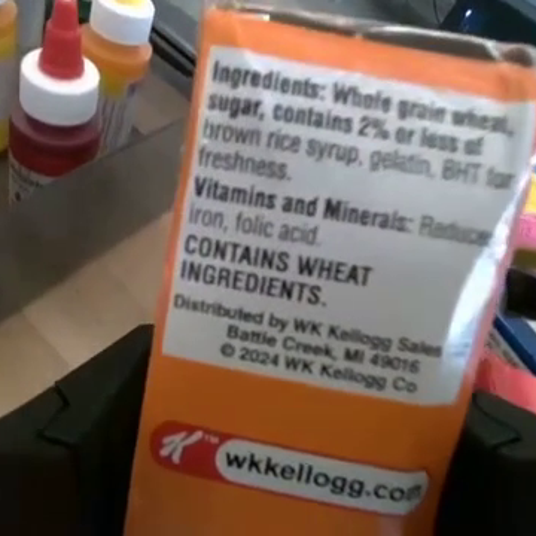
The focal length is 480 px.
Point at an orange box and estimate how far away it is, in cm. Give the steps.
Location: (364, 142)
Edge pixels: (167, 266), (491, 316)
Apparent span = √((491 − 167)² + (316 − 266)²) = 328 px
Actual span ≈ 4.2 cm
Distance = focal length × actual span ÷ apparent span = 480 × 4.2 ÷ 328 = 6.1 cm
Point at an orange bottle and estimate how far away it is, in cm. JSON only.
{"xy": [118, 51], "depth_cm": 21.6}
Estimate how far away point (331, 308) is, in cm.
6.2
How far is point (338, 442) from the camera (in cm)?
6.4
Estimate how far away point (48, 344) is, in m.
0.215
